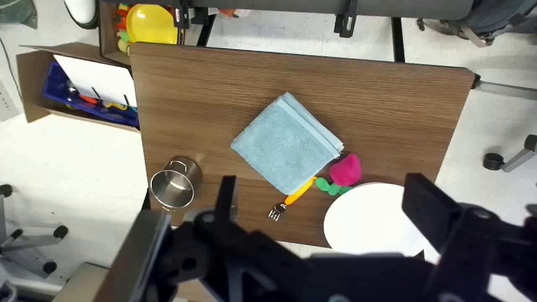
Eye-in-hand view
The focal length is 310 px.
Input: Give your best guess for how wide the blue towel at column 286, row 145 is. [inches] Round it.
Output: Approximately 7 inches
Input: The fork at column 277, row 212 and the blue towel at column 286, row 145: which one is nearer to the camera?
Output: The blue towel
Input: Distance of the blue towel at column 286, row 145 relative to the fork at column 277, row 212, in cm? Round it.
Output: Approximately 19 centimetres
